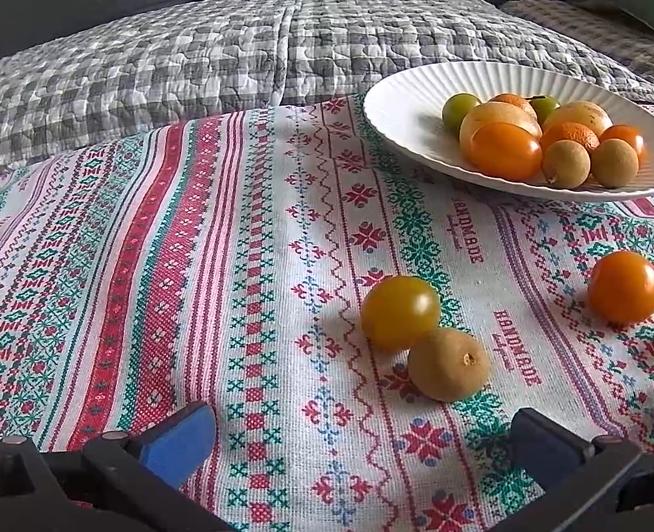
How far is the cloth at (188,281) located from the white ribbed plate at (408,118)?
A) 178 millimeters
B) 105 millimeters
A)
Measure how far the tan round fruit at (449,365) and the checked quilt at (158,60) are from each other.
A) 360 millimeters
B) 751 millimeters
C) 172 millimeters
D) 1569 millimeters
A)
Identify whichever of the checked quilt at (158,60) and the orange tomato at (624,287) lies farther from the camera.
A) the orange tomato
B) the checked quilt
B)
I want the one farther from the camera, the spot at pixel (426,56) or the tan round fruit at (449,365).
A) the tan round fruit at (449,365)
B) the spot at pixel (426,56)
B)
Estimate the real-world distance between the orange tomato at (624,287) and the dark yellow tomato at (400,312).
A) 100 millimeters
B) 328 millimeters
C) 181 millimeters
A)
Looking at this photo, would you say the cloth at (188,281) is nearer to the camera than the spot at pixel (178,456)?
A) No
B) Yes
A)
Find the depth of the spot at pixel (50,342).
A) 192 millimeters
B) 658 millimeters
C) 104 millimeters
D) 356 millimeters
A)
